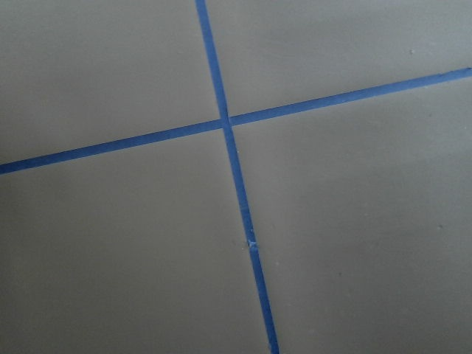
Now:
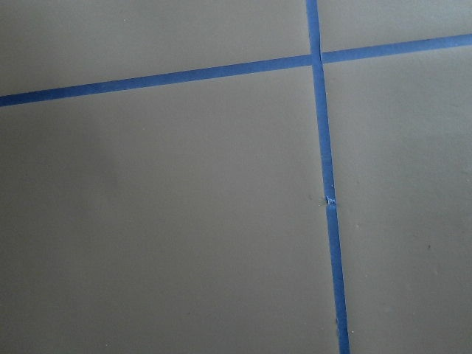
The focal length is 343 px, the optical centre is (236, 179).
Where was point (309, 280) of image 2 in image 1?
[241, 315]
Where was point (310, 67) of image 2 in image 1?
[221, 130]
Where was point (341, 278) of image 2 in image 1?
[268, 309]
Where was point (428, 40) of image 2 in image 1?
[319, 98]
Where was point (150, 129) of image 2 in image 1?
[83, 197]
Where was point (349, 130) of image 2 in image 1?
[261, 181]
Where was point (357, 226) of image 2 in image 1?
[277, 263]
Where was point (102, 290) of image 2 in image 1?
[55, 347]
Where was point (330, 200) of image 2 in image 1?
[251, 243]
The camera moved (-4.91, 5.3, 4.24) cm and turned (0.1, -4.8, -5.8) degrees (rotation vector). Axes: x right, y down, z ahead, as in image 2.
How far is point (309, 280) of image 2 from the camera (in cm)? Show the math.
Match in image 1: (241, 315)
Lens distortion: small
Without the rotation = (241, 315) rotated by (-0.1, 4.8, 5.8) degrees = (256, 317)
Shift in x = 256 - 309 = -53 px
Pixels from centre = 256 - 236 = 20 px
Depth = (focal length · move right - pixels from centre · move ahead) / shift = (343 · (-4.91) - 20 · 4.24) / (-53) = (-1684.13 - 84.8) / (-53) = -1768.93 / (-53) = 33.4 cm
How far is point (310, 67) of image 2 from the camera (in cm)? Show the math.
Match in image 1: (221, 130)
Lens distortion: small
Without the rotation = (221, 130) rotated by (-0.1, 4.8, 5.8) degrees = (255, 131)
Shift in y = 131 - 67 = 64 px
Pixels from centre = 131 - 179 = -48 px
Depth = (focal length · move down - pixels from centre · move ahead) / shift = (343 · 5.3 - (-48) · 4.24) / 64 = (1817.9 - (-203.52)) / 64 = 2021.42 / 64 = 31.6 cm
